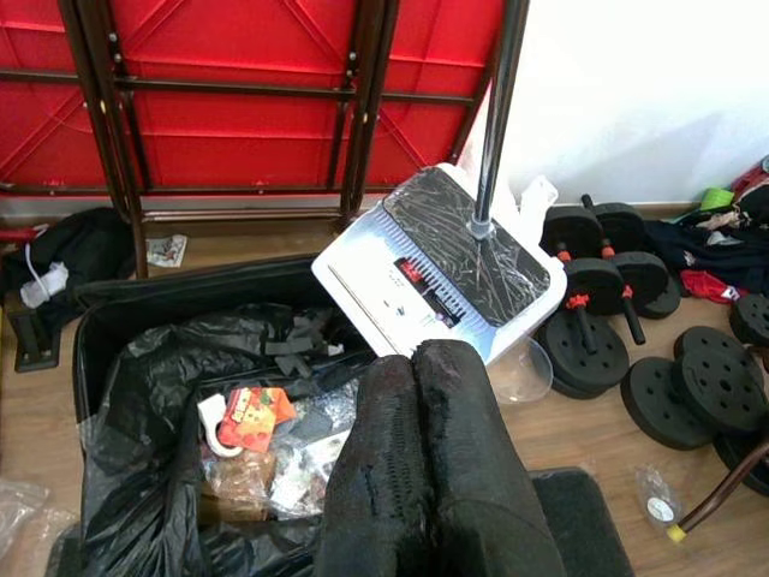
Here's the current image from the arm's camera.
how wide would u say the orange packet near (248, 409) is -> about 7.8 cm
